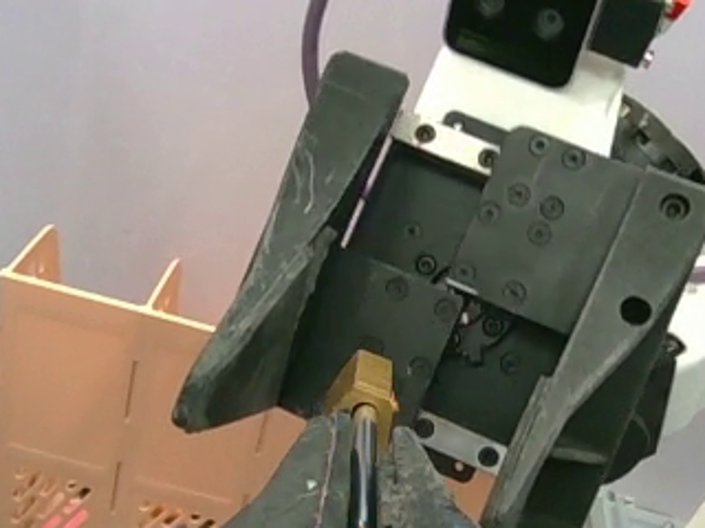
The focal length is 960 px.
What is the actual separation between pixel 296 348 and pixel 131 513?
1.223 feet

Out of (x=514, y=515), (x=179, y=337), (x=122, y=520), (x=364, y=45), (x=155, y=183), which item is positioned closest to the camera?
(x=514, y=515)

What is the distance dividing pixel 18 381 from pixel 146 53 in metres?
0.35

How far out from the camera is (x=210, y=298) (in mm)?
892

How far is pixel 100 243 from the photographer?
0.88 meters

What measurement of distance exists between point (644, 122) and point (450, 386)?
0.13 meters

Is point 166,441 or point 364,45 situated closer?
point 166,441

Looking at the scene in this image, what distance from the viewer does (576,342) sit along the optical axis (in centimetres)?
22.6

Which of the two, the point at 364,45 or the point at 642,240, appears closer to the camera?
the point at 642,240

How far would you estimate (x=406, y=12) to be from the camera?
2.531 feet

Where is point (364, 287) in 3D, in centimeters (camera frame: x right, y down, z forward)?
(0.4, 0.7, 27.2)

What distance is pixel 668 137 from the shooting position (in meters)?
0.34

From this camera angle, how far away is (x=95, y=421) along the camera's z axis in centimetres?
56.5

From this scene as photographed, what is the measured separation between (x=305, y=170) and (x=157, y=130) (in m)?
0.60

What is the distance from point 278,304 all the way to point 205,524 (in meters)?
0.41

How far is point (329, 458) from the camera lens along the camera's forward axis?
0.12 metres

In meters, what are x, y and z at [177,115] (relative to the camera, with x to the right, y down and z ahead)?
(-0.148, -0.125, 0.825)

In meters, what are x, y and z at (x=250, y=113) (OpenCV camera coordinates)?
(-0.086, -0.126, 0.817)

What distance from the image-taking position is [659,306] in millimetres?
236

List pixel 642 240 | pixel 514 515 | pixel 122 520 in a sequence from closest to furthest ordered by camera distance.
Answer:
pixel 514 515, pixel 642 240, pixel 122 520

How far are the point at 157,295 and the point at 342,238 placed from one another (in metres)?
0.32

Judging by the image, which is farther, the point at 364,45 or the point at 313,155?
the point at 364,45

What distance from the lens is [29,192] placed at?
2.855 feet
